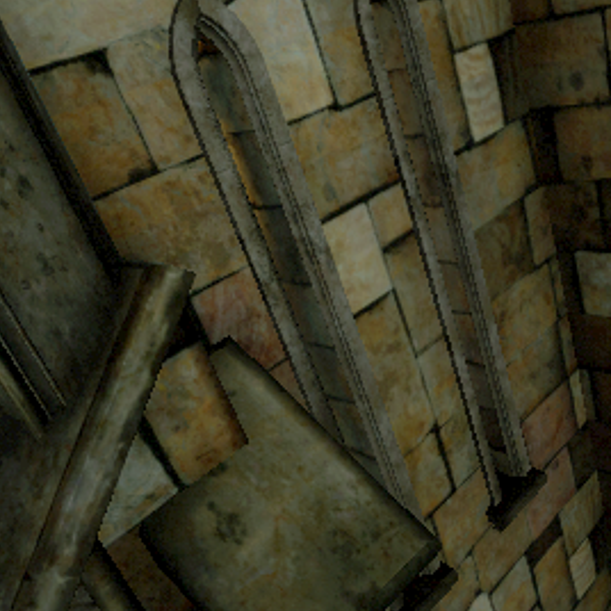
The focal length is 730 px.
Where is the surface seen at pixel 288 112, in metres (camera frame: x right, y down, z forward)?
(-0.04, -0.79, 3.21)

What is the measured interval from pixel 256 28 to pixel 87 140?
0.84 metres

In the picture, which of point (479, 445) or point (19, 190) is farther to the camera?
point (479, 445)

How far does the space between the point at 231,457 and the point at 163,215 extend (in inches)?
36.7

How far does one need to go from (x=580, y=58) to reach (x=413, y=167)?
3.48 feet

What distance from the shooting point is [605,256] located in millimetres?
4213

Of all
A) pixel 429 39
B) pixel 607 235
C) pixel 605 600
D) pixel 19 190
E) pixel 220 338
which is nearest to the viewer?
pixel 19 190

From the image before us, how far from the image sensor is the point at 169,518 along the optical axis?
2.60 metres

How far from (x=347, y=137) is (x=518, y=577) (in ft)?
10.2

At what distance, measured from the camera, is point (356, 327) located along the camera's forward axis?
11.4ft

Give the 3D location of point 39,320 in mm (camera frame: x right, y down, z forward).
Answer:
(-774, 61, 2426)

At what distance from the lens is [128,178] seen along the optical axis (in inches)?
111

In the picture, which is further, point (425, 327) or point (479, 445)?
point (479, 445)

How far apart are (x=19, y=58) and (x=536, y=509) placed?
12.7 feet

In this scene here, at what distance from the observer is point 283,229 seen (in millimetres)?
3321

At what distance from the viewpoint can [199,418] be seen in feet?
8.81

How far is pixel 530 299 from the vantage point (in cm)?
437

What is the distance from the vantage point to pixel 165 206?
9.57 ft

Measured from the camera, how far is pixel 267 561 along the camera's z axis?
254 cm

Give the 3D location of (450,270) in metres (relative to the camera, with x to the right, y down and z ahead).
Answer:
(0.82, -0.19, 4.03)

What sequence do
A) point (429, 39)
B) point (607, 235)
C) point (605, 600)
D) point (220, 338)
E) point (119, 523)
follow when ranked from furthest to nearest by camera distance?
1. point (605, 600)
2. point (607, 235)
3. point (429, 39)
4. point (220, 338)
5. point (119, 523)

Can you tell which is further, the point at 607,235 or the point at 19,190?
the point at 607,235

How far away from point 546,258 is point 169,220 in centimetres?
250
